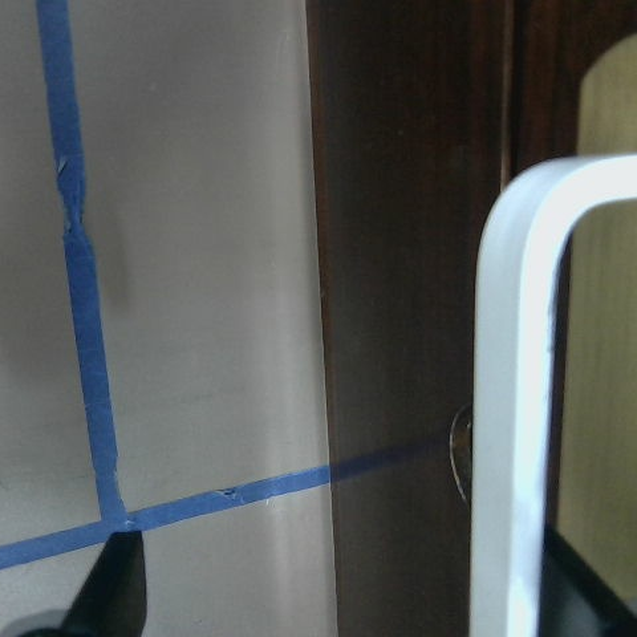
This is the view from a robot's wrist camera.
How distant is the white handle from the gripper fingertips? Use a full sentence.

From the fingertips, the distance to the white handle comes to 99 millimetres.

